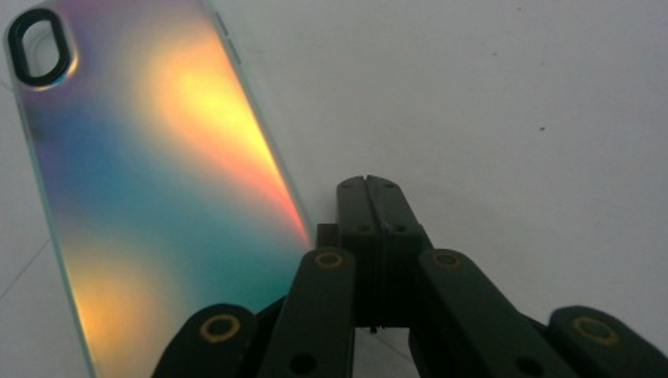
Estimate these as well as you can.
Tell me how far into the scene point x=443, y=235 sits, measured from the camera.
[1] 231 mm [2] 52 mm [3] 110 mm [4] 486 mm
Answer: 3
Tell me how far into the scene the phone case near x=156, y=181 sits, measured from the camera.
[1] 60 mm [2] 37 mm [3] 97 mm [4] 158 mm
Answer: 3
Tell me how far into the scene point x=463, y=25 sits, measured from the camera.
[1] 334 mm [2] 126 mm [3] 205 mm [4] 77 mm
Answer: 2
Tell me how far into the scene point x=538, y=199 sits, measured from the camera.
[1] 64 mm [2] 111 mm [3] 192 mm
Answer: 2
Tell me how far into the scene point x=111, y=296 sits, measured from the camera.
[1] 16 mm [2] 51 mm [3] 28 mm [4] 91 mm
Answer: 4
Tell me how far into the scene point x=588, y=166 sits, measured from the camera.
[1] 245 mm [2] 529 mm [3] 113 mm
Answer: 3
